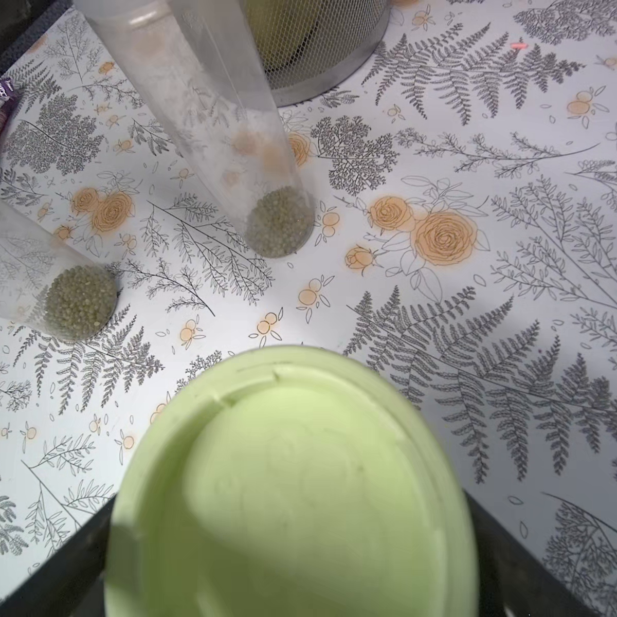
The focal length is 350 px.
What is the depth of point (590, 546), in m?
0.16
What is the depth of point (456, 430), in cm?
19.4
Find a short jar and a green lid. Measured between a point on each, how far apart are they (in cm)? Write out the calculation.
Short jar: pixel (0, 256), depth ~ 20.4 cm
Green lid: pixel (289, 480), depth ~ 7.6 cm
Offset across the image ~ 18.1 cm
Depth offset = 20.4 - 7.6 = 12.8 cm
Total distance = sqrt(offset across the image**2 + depth offset**2) = sqrt(18.1**2 + 12.8**2) = 22.2 cm
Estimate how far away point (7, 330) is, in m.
0.31
